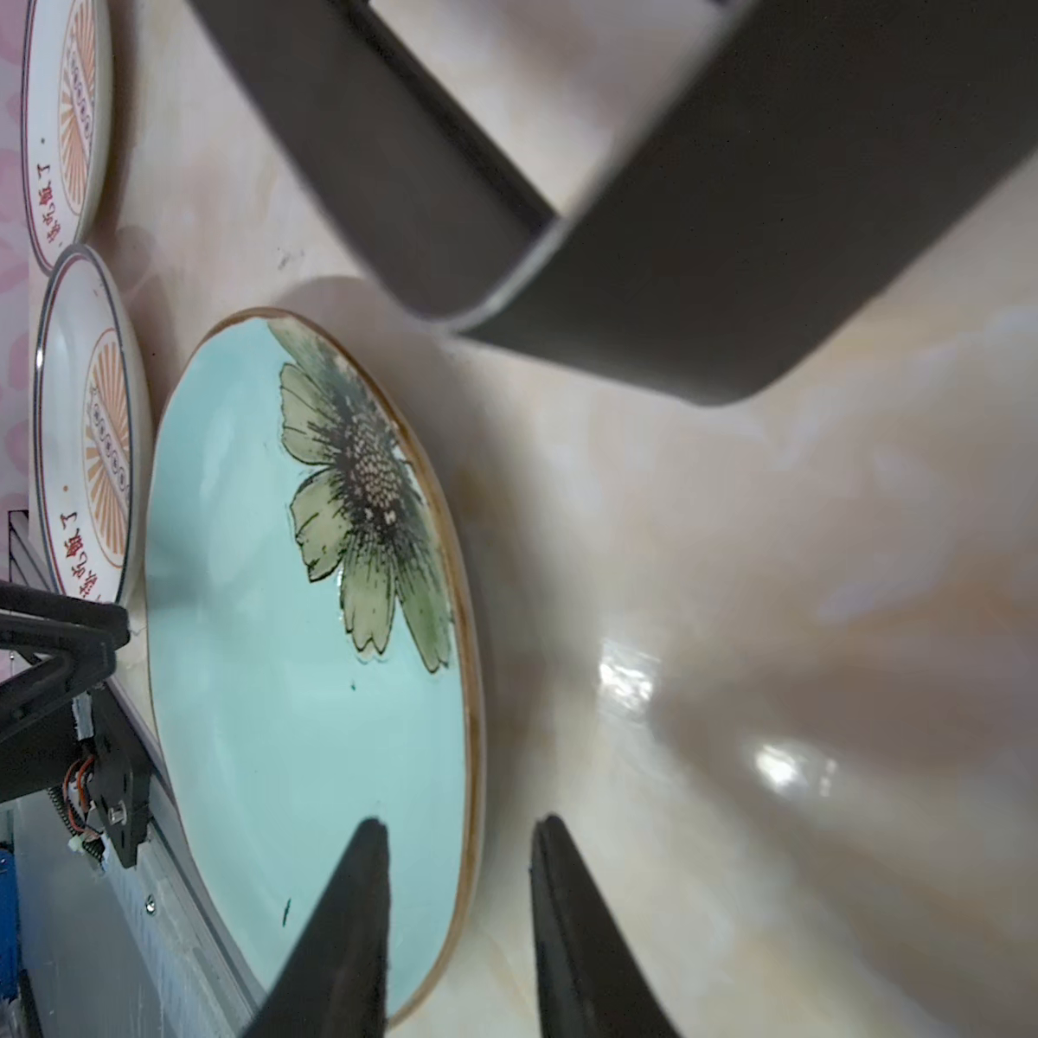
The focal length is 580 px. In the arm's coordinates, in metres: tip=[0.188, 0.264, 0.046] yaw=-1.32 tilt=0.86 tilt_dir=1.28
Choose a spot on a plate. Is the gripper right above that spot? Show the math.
Plate: at (311, 643)
Where the gripper would land: (593, 767)
Gap right in the picture ≈ -0.099 m
Gap up in the picture ≈ 0.008 m
Picture right, in the arm's axes = (cos(yaw), sin(yaw)) = (cos(-1.32), sin(-1.32)) = (0.248, -0.969)
Picture up, in the arm's axes = (-sin(yaw), cos(yaw)) = (0.969, 0.248)
Move = gap right × picture right + gap up × picture up = -0.099 × (0.248, -0.969) + 0.008 × (0.969, 0.248) = (-0.017, 0.098) m
Target = tip + move = (0.188, 0.264) + (-0.017, 0.098) = (0.171, 0.362) m
Distance to move = √((-0.017)² + 0.098²) = 0.099 m
Lined up (within 0.02 m)? 0.099 ≥ 0.02, so no
